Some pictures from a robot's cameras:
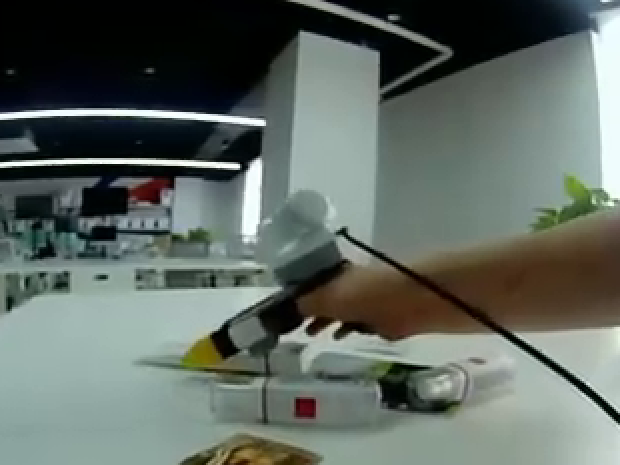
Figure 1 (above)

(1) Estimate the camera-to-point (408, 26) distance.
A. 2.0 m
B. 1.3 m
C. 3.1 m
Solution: C
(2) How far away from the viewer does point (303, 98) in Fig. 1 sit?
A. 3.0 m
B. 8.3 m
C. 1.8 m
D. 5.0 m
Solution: A
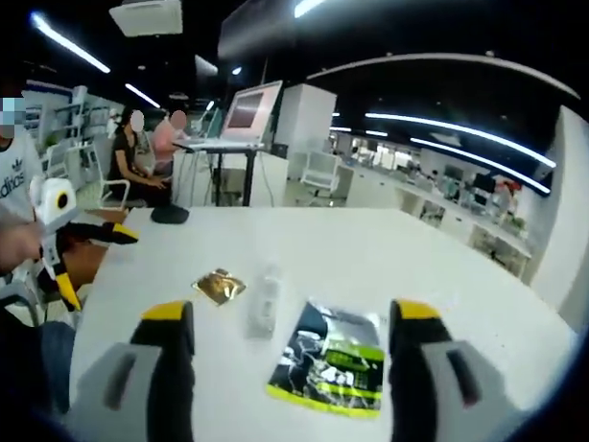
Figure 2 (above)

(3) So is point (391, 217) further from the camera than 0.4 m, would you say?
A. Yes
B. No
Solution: A
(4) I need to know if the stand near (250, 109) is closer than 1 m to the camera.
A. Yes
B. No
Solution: A
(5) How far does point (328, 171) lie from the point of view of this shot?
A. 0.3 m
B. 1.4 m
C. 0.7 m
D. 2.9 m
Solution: D
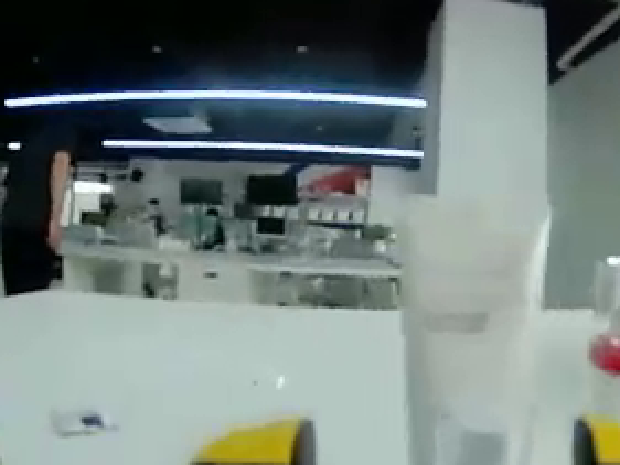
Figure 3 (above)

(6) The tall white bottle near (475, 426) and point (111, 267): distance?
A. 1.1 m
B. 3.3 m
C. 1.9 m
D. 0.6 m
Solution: B
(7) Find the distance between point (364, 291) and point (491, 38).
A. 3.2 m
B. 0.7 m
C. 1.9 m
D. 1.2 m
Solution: C
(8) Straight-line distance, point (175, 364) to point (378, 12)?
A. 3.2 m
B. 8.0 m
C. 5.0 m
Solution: A
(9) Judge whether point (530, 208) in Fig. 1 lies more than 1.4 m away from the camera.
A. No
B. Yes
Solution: B
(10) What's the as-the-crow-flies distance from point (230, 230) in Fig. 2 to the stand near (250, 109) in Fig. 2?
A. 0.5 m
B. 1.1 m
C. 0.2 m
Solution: A
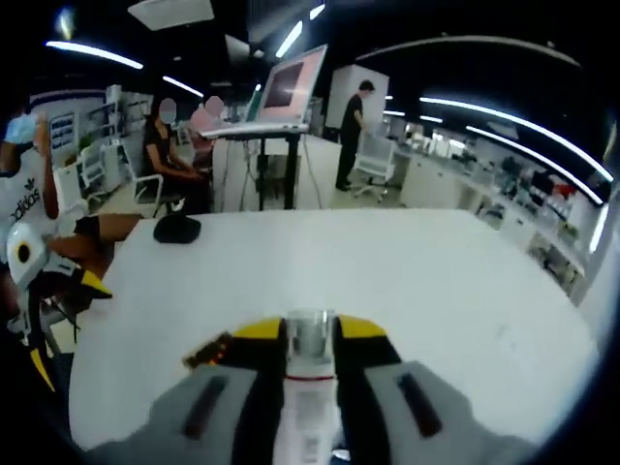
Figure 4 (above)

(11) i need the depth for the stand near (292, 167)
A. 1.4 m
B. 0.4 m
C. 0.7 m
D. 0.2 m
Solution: C
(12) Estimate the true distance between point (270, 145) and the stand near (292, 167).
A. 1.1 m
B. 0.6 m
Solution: A
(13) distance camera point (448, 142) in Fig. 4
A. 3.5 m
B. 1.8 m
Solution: A
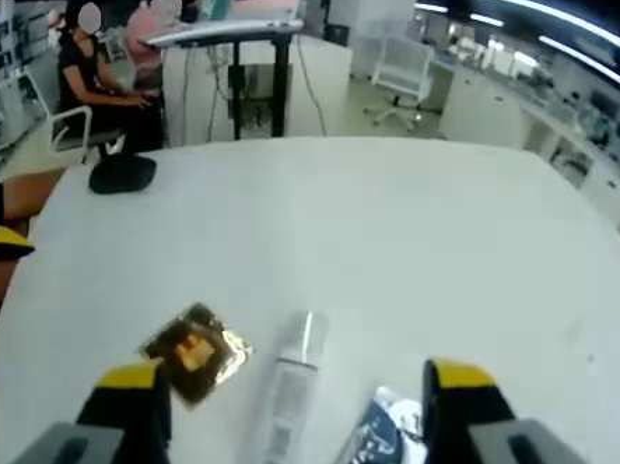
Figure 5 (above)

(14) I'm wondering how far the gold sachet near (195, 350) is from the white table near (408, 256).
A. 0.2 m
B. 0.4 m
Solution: A
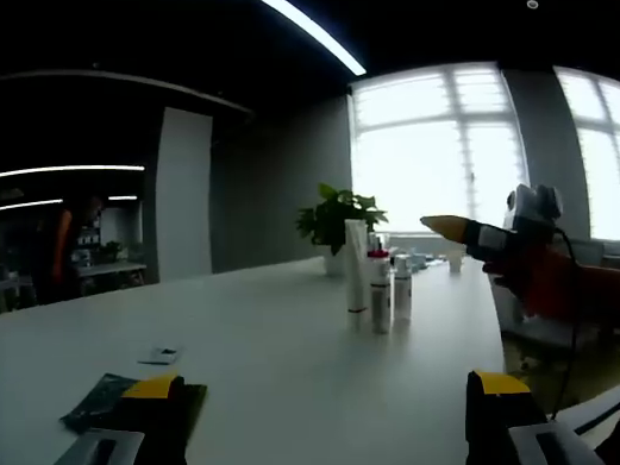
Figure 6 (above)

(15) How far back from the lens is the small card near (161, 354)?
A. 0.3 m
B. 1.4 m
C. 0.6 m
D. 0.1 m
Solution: A
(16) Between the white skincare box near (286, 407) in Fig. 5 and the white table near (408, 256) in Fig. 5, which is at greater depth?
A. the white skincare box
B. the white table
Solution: B
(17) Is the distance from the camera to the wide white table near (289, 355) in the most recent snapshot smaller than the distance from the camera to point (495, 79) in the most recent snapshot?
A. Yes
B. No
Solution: A
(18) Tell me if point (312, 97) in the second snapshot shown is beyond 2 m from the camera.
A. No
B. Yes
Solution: B
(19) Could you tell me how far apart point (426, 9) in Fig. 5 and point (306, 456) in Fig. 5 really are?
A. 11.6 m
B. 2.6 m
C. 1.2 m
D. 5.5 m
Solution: D
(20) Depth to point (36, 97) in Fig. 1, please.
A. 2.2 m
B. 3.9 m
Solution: B
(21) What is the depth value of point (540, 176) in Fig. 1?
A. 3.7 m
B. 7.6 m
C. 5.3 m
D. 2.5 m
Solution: D
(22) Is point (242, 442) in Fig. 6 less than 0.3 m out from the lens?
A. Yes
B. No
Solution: A
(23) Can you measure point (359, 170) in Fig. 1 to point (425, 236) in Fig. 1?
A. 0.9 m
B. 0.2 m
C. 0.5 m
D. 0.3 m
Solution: A
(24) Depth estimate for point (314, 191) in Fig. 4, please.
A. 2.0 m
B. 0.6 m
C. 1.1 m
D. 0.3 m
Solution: A
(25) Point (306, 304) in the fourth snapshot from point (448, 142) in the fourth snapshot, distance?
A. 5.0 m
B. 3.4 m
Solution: A
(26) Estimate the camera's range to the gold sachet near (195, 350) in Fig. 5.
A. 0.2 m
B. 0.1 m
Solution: A
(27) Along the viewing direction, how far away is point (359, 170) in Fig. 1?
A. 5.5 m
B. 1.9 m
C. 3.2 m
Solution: C
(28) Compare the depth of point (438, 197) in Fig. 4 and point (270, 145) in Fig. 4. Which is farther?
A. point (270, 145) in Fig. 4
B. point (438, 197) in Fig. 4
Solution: B
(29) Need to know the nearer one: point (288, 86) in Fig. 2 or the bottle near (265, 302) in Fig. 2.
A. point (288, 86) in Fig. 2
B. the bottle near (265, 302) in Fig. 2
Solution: B
